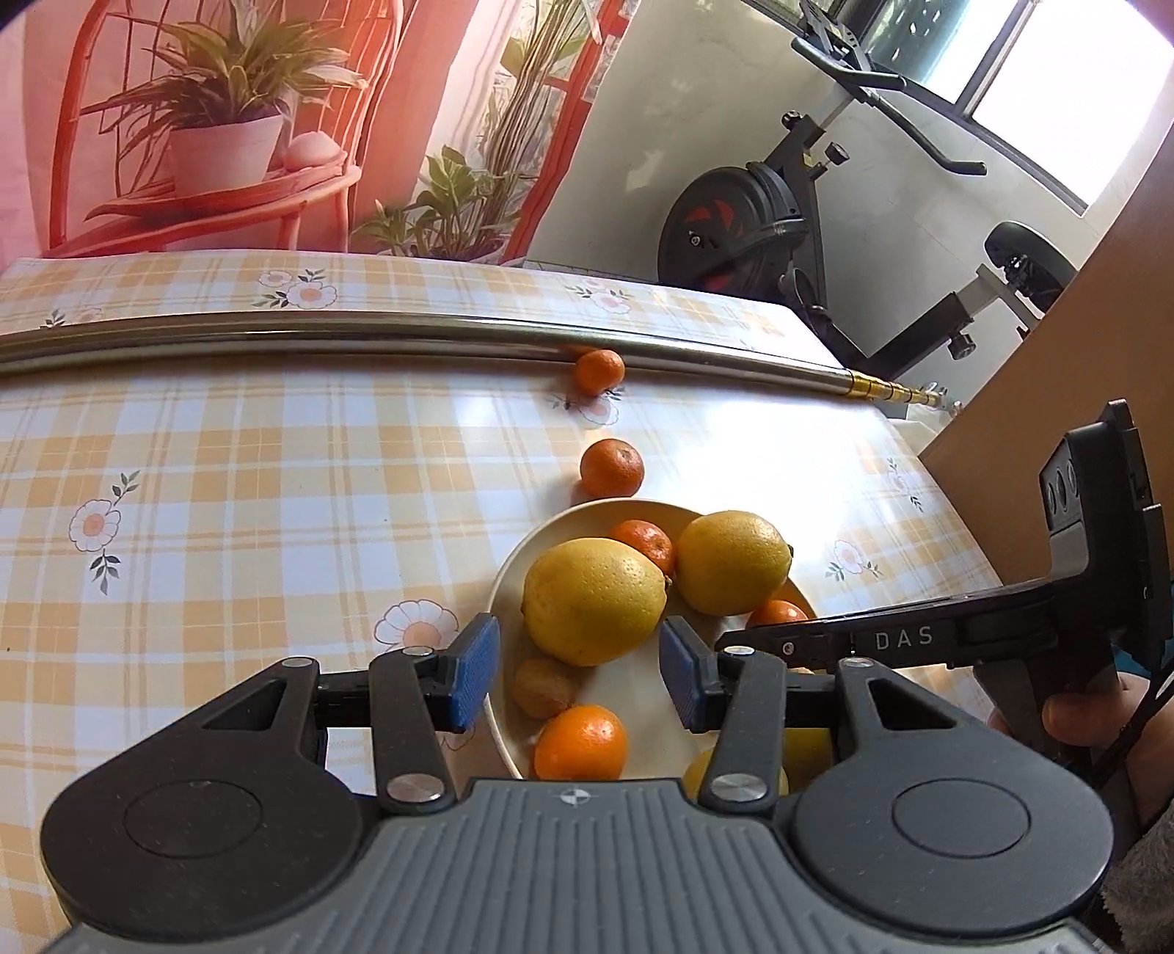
The true width of the yellow-green fruit @ (593, 594) is 6.0 centimetres.
As the crow flies, the yellow-green fruit @ (593, 594) to the exercise bike @ (739, 233) is 123.0 centimetres.
Of the yellow-green fruit @ (593, 594) and the exercise bike @ (739, 233), the one nearer the lens is the yellow-green fruit.
